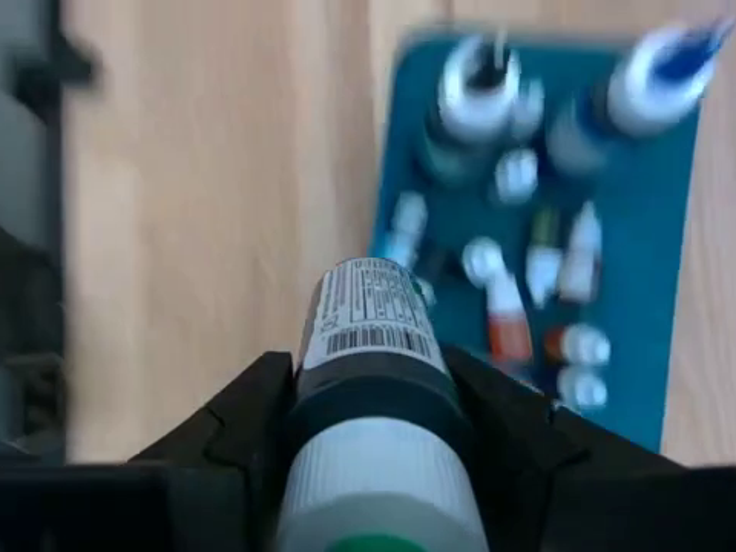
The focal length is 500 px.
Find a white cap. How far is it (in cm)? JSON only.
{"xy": [377, 476], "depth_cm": 6.3}
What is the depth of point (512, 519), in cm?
6.9
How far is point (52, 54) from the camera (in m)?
0.314
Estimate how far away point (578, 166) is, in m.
0.268
